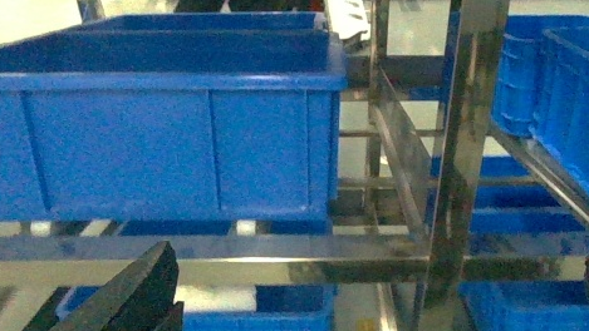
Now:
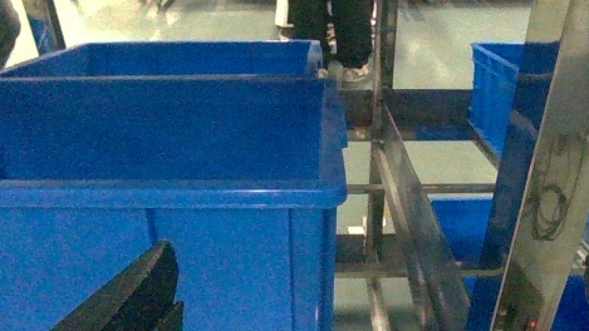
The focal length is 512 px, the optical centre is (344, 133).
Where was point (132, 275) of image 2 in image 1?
on the gripper
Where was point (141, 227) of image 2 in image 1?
[204, 106]
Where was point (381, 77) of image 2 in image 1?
[376, 48]
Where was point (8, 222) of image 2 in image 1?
[111, 104]
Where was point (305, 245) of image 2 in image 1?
[318, 123]
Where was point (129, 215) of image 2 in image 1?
[197, 96]
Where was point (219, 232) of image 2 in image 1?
[257, 112]
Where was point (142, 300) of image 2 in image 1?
on the gripper
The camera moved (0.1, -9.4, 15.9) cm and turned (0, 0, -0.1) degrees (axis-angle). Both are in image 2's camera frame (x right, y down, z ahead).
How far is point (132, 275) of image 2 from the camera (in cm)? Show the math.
In image 1: it moves with the camera, so can't triangulate
Depth by eye ≈ 8.6 cm
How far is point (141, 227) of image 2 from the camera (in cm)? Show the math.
In image 1: (204, 106)
Lens distortion: small
Without the rotation = (204, 106) rotated by (0, 0, 0.1) degrees = (204, 106)
Shift in y = 106 - 227 = -121 px
Pixels from centre = 106 - 133 = -27 px
Depth = (focal length · move down - pixels from centre · move ahead) / shift = (512 · (-9.4) - (-27) · 15.9) / (-121) = (-4812.8 - (-429.3)) / (-121) = -4383.5 / (-121) = 36.2 cm
